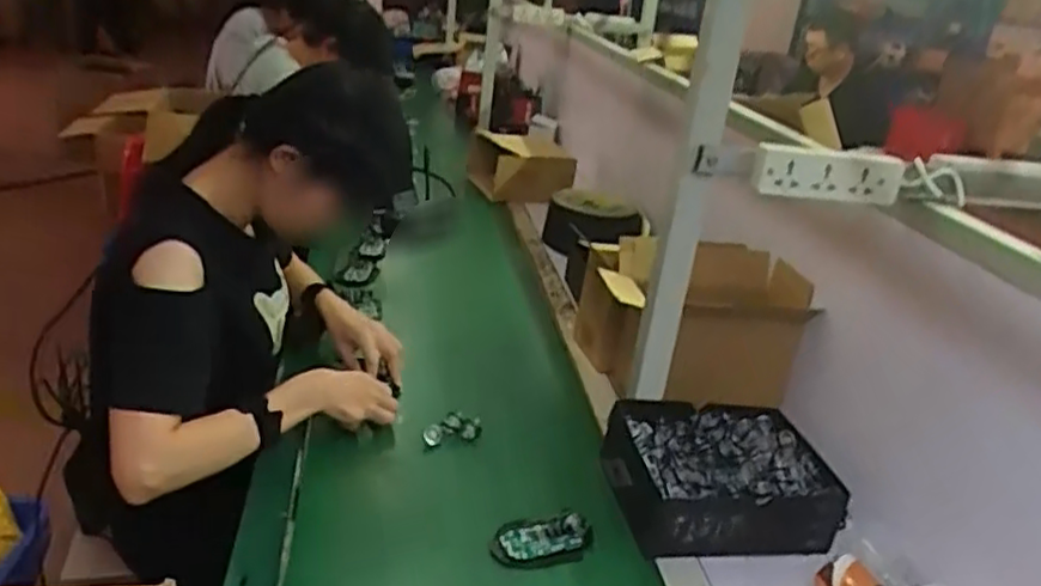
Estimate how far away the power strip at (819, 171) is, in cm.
89.6
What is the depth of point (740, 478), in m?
0.918
